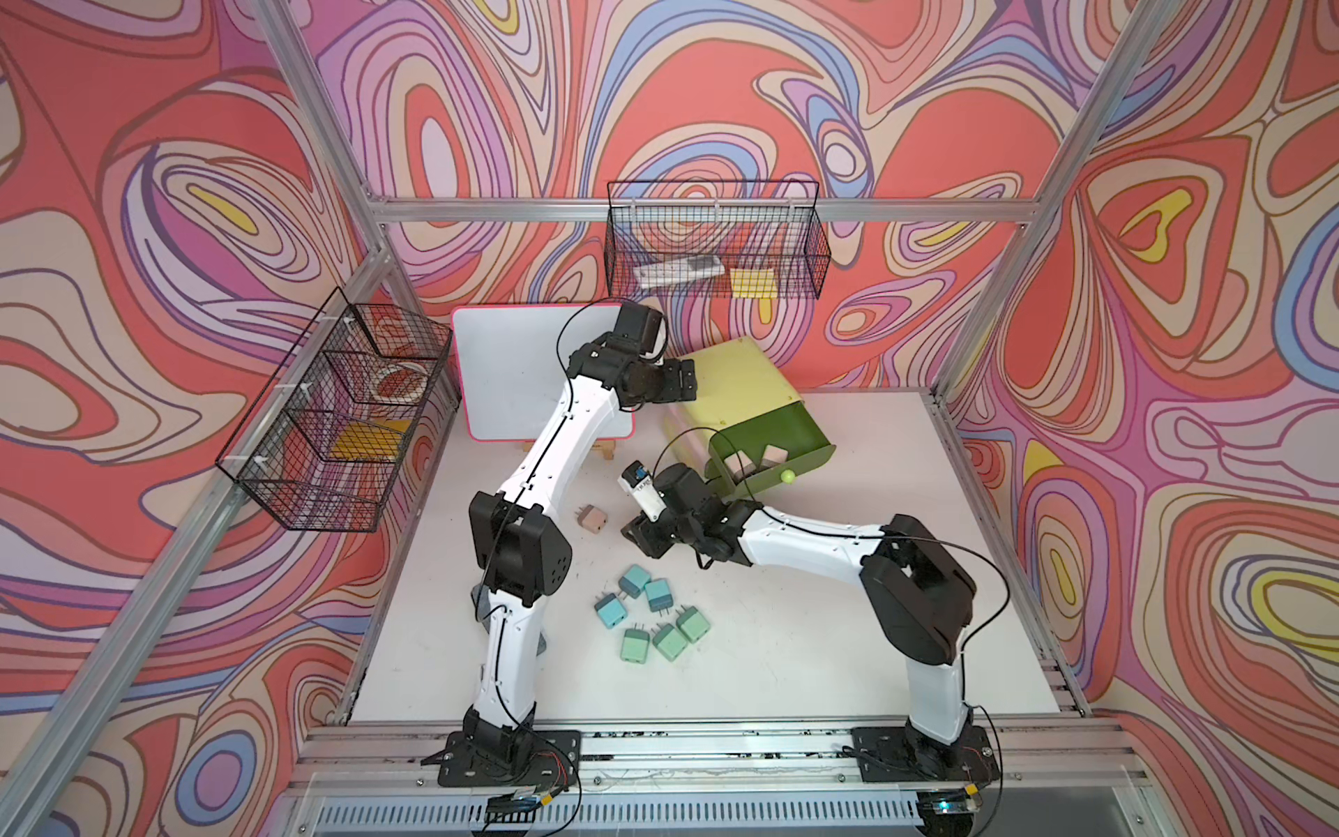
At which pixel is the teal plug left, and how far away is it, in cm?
(609, 607), 87.4 cm
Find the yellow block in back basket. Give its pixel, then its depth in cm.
(746, 280), 92.3 cm
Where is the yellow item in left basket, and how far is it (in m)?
(355, 440), 0.728 m
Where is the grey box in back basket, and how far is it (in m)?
(694, 266), 0.901 m
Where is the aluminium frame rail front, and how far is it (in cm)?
(397, 755), 76.2 cm
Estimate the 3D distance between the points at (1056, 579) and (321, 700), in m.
1.24
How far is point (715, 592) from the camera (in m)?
0.92
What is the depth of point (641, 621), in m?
0.87
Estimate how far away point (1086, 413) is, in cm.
82.0
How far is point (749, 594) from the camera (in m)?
0.91
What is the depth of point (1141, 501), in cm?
72.5
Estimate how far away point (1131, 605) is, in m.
0.74
